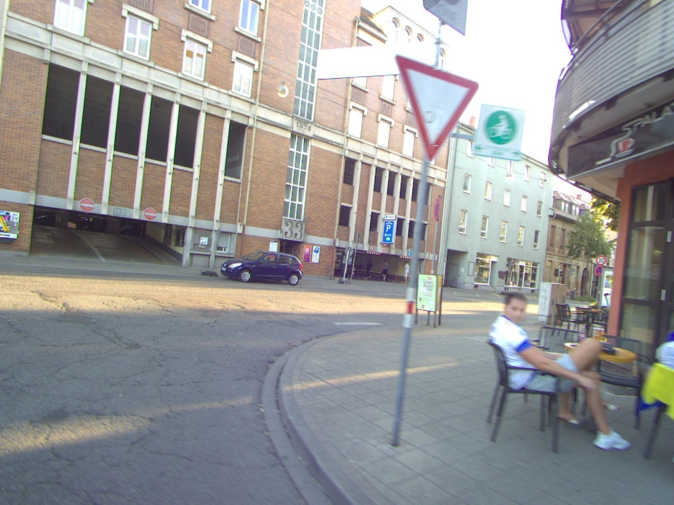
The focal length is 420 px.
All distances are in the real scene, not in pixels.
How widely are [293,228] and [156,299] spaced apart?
15.7 m

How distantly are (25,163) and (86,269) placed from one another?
5.07m

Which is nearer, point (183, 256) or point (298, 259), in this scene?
point (183, 256)

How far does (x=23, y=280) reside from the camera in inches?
426

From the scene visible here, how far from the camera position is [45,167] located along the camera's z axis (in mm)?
18486

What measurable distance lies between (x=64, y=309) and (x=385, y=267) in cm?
2773

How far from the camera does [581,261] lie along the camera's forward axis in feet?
166

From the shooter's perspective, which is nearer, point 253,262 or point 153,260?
point 253,262

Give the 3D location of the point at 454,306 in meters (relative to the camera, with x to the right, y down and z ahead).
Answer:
(5.25, 2.30, 18.18)

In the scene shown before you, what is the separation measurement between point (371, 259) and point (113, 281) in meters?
23.7

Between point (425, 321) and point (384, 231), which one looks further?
point (384, 231)

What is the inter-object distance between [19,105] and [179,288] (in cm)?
1163

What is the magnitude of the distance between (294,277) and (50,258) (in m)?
10.5

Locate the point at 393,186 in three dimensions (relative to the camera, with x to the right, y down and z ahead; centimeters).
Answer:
(493, -553, 3608)

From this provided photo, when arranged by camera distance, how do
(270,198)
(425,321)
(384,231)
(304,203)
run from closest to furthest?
(425,321), (270,198), (304,203), (384,231)

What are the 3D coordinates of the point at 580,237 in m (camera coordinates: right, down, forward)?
(26.98, -1.62, 44.72)

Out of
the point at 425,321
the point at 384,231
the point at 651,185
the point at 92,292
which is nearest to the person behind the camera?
the point at 651,185

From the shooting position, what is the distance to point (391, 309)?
13985 millimetres

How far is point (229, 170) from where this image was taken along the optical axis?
2584cm

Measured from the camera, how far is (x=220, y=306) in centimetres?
1019

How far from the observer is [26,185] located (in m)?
18.0

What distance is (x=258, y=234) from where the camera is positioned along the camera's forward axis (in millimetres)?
24260

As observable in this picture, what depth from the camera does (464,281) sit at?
1430 inches
